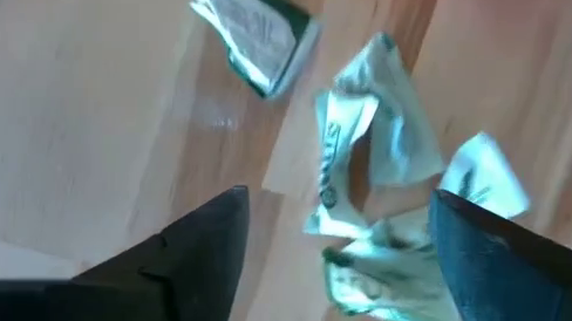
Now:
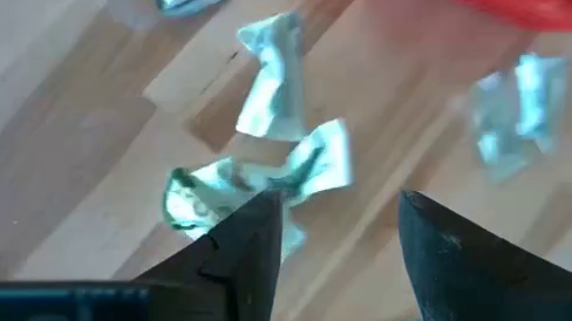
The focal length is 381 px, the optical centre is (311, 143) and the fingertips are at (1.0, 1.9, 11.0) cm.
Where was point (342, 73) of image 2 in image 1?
[460, 73]
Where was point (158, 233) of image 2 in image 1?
out of view
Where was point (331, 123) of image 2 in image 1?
[473, 140]
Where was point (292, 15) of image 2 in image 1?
[384, 34]
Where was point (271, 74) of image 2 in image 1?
[387, 113]
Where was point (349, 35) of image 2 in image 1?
[453, 26]
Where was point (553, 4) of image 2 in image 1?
out of view
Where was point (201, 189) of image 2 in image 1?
[359, 264]
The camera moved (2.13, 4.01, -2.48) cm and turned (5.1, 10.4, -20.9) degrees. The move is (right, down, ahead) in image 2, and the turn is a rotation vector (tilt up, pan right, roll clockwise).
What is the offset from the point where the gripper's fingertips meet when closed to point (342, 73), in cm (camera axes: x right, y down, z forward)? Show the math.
Match in image 1: (460, 73)
Lens distortion: small
With the camera's turn undone = (460, 73) rotated by (-5.1, -10.4, 20.9) degrees = (393, 152)
Parallax in y = 152 - 73 = 79 px
Pixels from centre = 152 - 143 = 9 px
Depth = (focal length · move down - pixels from centre · move ahead) / parallax = (381 · 4.01 - 9 · (-2.48)) / 79 = (1527.81 - (-22.32)) / 79 = 1550.13 / 79 = 19.6 cm
Right of the camera = (x - centre x) · depth / focal length = (342 - 311) · 19.6 / 381 = 1.6 cm
Down from the camera = (y - centre y) · depth / focal length = (73 - 143) · 19.6 / 381 = -3.6 cm
Offset = (right, down, depth) - fingertips = (1.6, -3.6, 19.6) - (1.0, 1.9, 11.0) = (0.6, -5.5, 8.6) cm
Would the fingertips close on that exact spot? no
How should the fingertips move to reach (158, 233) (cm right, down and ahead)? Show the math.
Match in image 1: out of view, so can't triangulate
Depth ≈ 17.4 cm
Right of the camera = (x - centre x) · depth / focal length = (158 - 311) · 17.4 / 381 = -7.0 cm
Down from the camera = (y - centre y) · depth / focal length = (233 - 143) · 17.4 / 381 = 4.1 cm
Offset = (right, down, depth) - fingertips = (-7.0, 4.1, 17.4) - (1.0, 1.9, 11.0) = (-8.0, 2.2, 6.4) cm
Would the fingertips close on that exact spot? no
